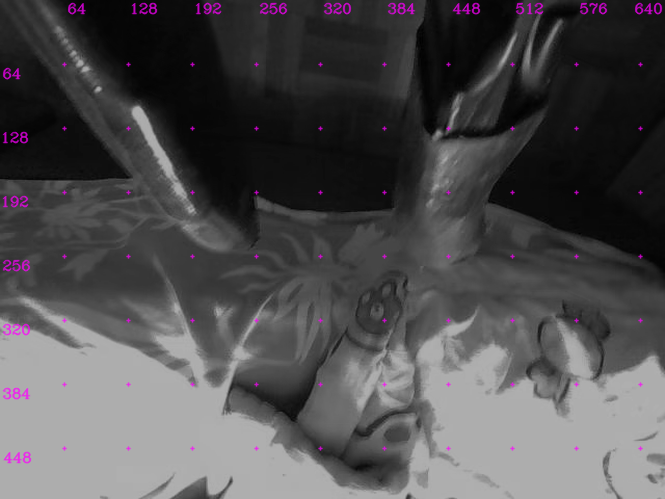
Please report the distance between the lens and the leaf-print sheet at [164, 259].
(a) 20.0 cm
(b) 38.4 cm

(b) 38.4 cm

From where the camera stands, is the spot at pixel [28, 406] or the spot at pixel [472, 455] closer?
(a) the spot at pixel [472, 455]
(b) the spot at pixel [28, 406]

(b) the spot at pixel [28, 406]

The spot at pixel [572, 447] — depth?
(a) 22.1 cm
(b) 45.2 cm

(b) 45.2 cm

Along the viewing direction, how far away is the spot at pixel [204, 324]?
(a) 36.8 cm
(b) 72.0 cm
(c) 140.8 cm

(a) 36.8 cm

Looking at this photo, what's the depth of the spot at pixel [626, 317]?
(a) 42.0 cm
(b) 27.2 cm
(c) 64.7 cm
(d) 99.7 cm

(a) 42.0 cm

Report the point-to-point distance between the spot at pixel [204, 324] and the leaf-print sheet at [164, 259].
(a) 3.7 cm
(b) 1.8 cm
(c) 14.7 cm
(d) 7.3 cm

(d) 7.3 cm

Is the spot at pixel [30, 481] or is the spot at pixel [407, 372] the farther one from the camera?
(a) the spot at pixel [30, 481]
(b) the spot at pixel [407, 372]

(a) the spot at pixel [30, 481]

